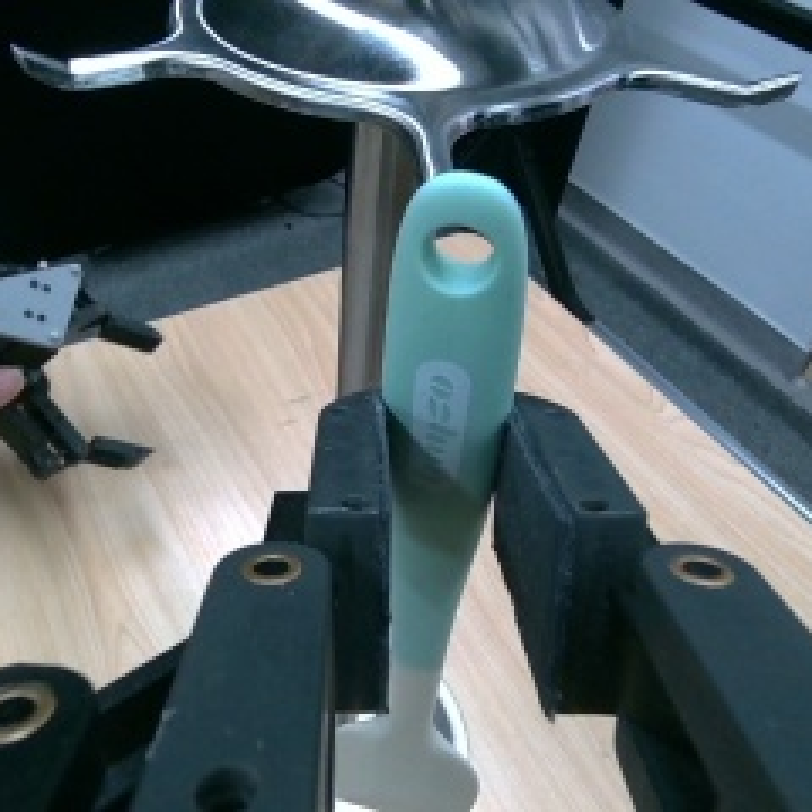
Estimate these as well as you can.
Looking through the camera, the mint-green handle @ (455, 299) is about 0.089m away.
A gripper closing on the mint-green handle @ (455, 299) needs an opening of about 0.015m.
